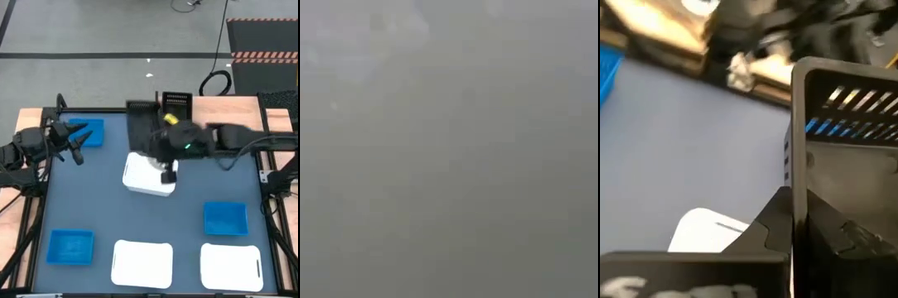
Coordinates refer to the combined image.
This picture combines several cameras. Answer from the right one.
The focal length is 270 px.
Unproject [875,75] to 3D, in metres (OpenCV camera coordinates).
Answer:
(0.056, -0.032, 0.115)

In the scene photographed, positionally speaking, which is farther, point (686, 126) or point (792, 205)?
point (686, 126)

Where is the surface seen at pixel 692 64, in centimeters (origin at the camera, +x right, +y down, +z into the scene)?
(-12.5, -18.6, 60.2)

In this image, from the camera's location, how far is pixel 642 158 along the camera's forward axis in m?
0.462

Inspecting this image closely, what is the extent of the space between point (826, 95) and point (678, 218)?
1.180 feet

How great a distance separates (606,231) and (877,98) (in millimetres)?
393

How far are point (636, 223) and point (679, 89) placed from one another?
0.291 meters

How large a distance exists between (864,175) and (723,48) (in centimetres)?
42.2

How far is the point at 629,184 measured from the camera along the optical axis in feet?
1.415

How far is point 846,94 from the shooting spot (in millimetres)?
127

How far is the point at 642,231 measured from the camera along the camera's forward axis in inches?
15.76

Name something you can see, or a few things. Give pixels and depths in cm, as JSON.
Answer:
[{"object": "tabletop", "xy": [664, 157], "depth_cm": 47.6}]

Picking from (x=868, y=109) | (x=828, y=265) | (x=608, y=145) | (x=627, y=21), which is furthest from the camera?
(x=627, y=21)

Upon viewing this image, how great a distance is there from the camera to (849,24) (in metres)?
0.322

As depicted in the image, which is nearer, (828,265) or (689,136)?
(828,265)

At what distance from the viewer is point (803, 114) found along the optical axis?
3.87 inches

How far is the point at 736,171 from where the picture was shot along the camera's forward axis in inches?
19.99

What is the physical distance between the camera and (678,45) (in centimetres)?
61.7
